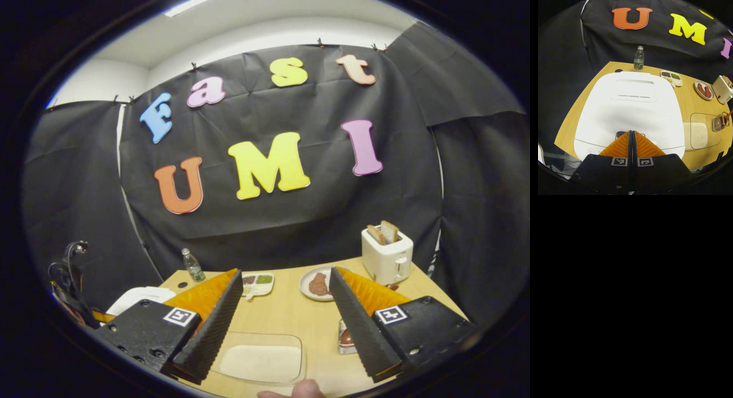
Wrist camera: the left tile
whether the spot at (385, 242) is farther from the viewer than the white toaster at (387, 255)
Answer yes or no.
yes

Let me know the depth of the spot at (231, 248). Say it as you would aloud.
eighty-eight centimetres

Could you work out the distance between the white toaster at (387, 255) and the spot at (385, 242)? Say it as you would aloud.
twelve centimetres

